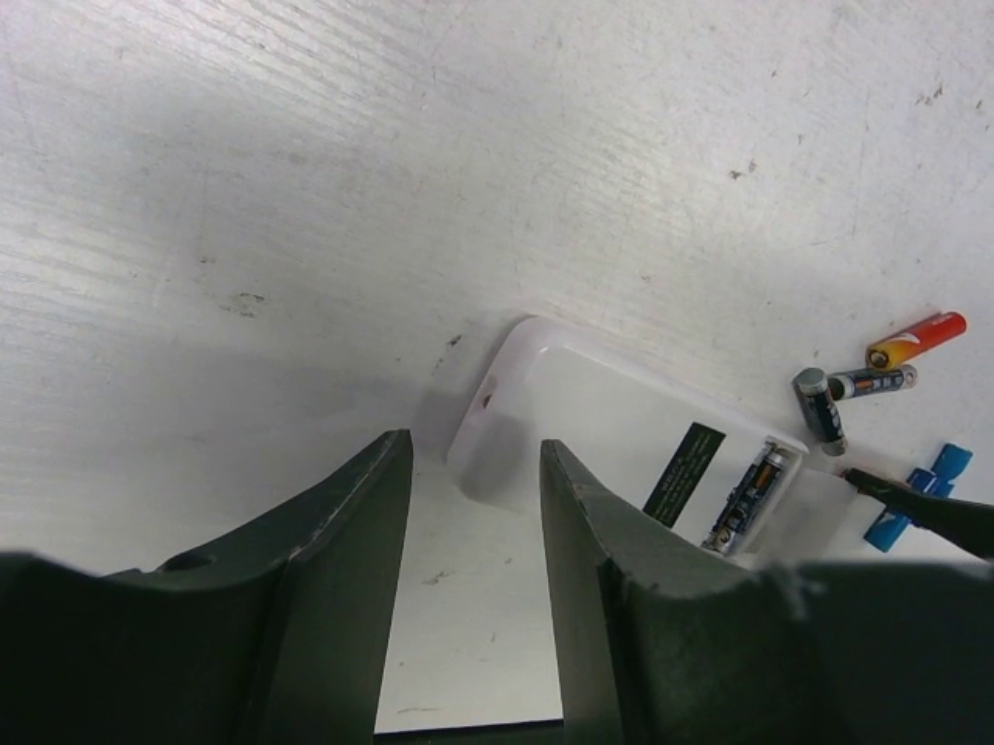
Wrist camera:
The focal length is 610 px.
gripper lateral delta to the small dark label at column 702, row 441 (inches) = right: 2.8
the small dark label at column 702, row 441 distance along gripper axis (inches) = 1.0
